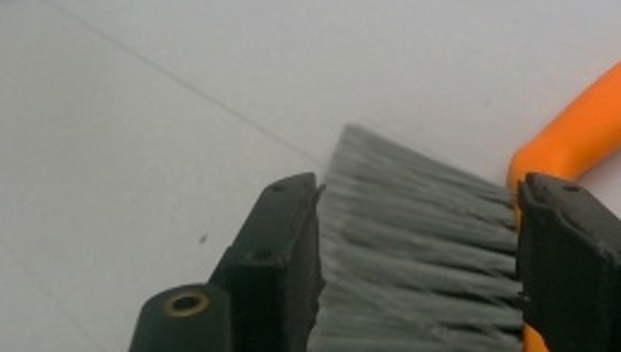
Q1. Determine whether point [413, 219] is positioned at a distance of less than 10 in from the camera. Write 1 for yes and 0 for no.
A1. 1

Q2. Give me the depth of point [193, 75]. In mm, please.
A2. Around 239 mm.

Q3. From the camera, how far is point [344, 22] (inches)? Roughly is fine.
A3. Depth: 10 in.

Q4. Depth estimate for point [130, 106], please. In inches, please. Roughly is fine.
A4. I'd say 9 in.

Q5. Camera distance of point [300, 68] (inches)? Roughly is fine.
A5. Close to 9 in.

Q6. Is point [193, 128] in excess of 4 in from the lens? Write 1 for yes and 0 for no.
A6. 1

